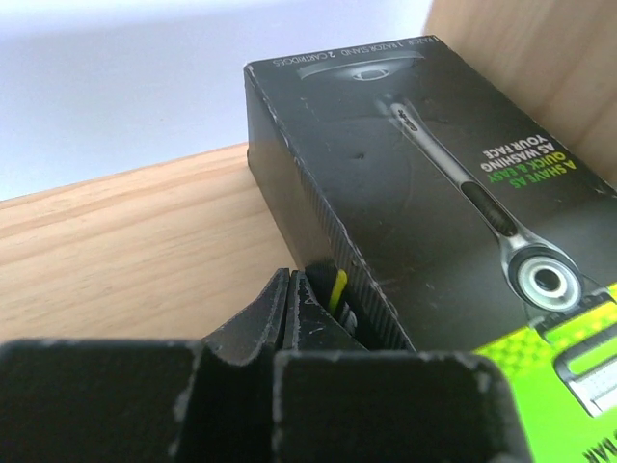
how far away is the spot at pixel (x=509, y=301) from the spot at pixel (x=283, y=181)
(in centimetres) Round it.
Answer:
9 centimetres
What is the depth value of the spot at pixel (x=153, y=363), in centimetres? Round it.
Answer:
3 centimetres
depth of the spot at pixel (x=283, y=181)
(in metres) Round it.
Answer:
0.15 metres
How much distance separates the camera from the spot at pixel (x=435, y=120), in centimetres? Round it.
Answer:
14 centimetres
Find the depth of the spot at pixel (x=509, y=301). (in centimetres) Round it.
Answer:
10 centimetres
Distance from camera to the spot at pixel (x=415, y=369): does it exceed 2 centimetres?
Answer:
Yes
